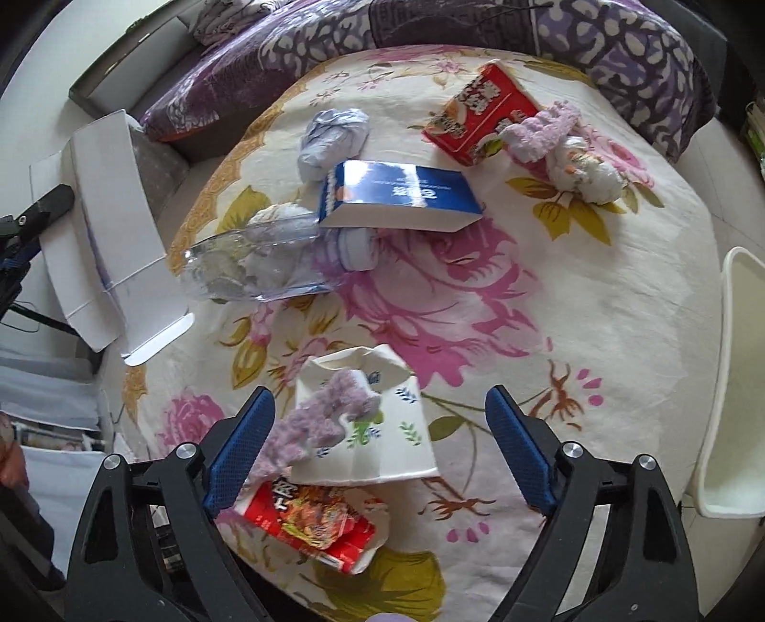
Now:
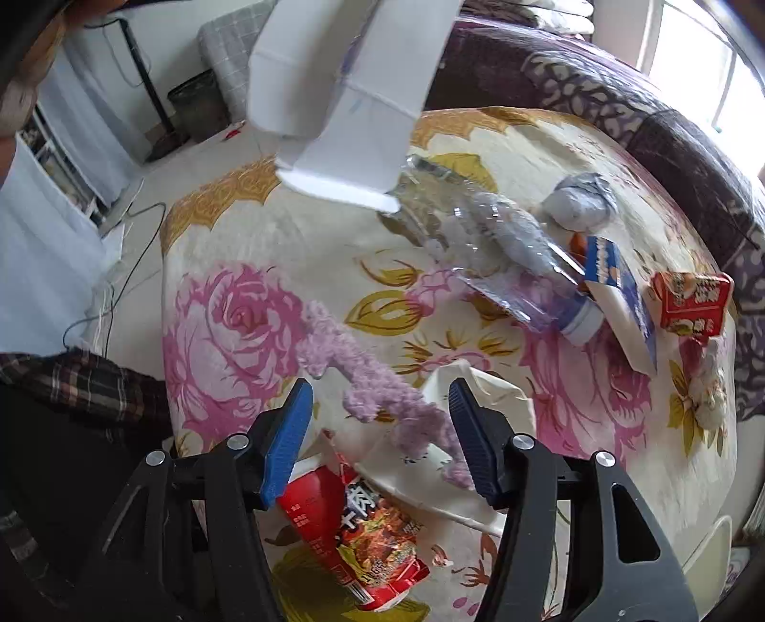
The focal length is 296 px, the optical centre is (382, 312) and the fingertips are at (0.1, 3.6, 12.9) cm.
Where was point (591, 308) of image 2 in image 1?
[347, 233]
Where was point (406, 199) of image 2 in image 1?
[214, 276]
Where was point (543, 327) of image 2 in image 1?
[343, 278]
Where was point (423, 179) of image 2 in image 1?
[204, 260]
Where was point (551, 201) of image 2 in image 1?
[300, 173]
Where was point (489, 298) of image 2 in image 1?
[291, 296]
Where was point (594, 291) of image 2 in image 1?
[333, 222]
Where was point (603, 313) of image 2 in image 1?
[360, 227]
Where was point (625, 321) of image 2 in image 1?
[388, 211]
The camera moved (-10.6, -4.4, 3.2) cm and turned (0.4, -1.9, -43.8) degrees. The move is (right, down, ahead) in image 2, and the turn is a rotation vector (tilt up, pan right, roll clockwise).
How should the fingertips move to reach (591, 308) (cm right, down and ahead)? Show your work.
Match in image 1: (347, 233)
Lens distortion: too large to triangulate
Depth ≈ 14.8 cm
Right of the camera ≈ 12.8 cm
Down from the camera ≈ -0.3 cm
Offset = (right, down, depth) - fingertips = (12.8, -0.3, 14.8) - (0.1, 3.6, 12.9) = (12.7, -3.9, 1.9) cm
If I closed now, would that point be between the fingertips? no
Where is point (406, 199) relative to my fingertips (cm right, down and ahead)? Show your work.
Match in image 1: (214, 276)
Lens distortion: too large to triangulate
Depth ≈ 21.1 cm
Right of the camera ≈ 1.8 cm
Down from the camera ≈ -8.5 cm
Offset = (right, down, depth) - fingertips = (1.8, -8.5, 21.1) - (0.1, 3.6, 12.9) = (1.7, -12.1, 8.2) cm
If I closed now, would that point be between the fingertips? no
